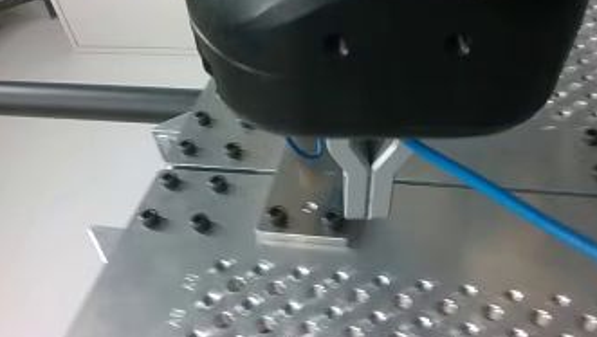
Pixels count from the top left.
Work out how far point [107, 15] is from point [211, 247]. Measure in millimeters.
1627 mm
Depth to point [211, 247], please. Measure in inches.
11.3 in
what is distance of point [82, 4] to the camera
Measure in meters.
1.729 m
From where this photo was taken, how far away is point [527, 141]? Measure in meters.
0.320 m
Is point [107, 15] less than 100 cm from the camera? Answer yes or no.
no
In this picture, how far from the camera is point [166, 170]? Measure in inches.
13.2 in
